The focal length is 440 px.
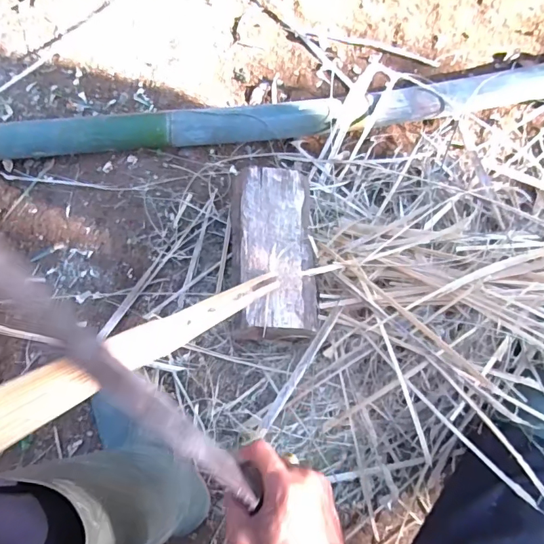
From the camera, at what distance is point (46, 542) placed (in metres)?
0.373

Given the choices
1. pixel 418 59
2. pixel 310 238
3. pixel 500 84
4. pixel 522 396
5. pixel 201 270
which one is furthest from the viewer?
pixel 418 59

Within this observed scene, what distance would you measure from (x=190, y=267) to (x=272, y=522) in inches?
21.89

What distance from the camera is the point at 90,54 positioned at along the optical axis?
0.977 metres

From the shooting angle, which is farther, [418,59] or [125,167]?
[418,59]

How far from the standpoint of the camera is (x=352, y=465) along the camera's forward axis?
69.1 centimetres

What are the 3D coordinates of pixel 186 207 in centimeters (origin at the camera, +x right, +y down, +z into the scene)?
(-16.2, -12.3, 84.3)

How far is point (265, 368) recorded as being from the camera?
745 millimetres

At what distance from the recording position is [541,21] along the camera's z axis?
1018 millimetres

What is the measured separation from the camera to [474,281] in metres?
0.632

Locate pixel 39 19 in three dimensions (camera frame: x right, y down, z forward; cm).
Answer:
(-55.0, -59.6, 103.7)

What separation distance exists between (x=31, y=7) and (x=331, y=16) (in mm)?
711

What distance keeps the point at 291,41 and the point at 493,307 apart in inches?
29.35

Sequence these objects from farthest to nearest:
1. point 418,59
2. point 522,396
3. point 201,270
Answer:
1. point 418,59
2. point 201,270
3. point 522,396

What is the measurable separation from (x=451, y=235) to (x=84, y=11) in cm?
97.1

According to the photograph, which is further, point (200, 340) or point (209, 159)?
point (209, 159)

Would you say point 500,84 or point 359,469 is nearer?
point 359,469

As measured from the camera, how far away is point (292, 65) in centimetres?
98.1

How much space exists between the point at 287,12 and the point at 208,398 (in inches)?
34.74

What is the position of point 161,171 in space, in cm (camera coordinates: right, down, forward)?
(-21.6, -19.6, 86.1)

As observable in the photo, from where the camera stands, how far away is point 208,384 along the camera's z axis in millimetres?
735

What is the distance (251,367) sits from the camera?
74.4 centimetres

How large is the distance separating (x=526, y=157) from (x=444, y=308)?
0.444m
